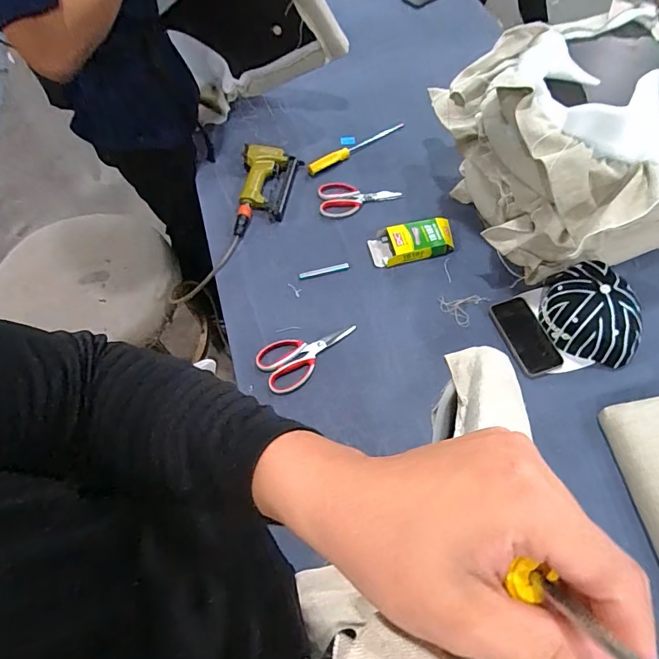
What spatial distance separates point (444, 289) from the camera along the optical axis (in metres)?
0.878

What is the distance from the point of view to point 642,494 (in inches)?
24.64

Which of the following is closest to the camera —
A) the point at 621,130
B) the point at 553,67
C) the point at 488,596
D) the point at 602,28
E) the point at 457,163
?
the point at 488,596

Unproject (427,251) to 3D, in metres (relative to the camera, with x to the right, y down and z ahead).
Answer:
(0.215, -0.166, 0.917)

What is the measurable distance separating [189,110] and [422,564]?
116.5 centimetres

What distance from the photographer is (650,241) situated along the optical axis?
81.3 cm

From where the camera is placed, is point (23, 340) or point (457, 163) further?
point (457, 163)

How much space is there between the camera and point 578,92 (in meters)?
0.712

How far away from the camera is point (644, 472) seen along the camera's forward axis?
0.629m

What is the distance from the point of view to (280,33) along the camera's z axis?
43.79 inches

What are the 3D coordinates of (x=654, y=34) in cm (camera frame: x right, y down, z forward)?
(65.4, -59.1, 80.7)

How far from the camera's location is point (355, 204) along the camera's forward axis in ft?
3.343

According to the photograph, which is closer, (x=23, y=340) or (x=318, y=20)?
(x=23, y=340)

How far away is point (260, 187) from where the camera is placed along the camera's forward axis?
41.83 inches

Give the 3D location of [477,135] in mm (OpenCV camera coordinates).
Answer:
(308, -397, 867)

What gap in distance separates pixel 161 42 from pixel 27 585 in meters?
1.099

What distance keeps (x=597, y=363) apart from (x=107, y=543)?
2.602 feet

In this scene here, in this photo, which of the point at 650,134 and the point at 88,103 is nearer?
the point at 650,134

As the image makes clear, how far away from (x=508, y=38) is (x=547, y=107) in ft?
0.490

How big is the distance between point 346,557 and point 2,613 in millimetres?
154

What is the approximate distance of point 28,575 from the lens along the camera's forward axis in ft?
0.758

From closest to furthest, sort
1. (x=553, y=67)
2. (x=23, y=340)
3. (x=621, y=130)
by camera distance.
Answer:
1. (x=23, y=340)
2. (x=621, y=130)
3. (x=553, y=67)
